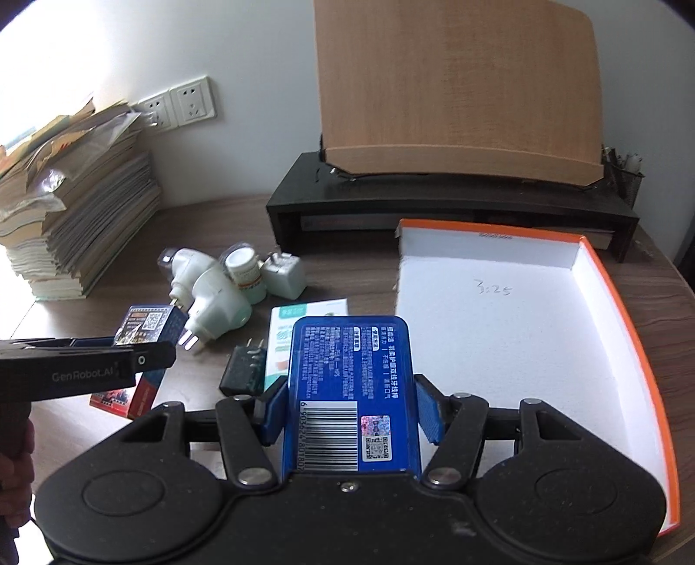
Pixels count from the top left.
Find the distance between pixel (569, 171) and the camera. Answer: 324mm
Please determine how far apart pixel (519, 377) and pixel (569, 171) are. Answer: 287mm
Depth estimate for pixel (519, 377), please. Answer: 245mm
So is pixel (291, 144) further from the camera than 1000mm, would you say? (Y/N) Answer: N
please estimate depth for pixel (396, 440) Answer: 112mm
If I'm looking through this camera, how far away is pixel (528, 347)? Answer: 265mm
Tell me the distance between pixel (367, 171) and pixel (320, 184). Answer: 61mm
